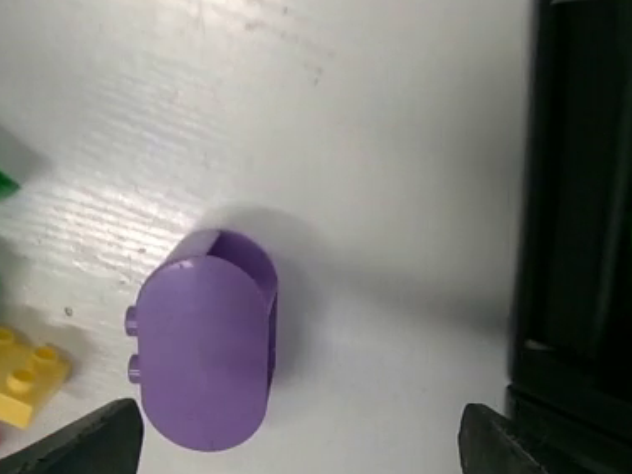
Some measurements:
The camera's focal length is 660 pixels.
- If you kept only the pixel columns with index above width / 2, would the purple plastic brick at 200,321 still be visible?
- No.
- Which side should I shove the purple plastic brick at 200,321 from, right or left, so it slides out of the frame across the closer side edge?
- Right.
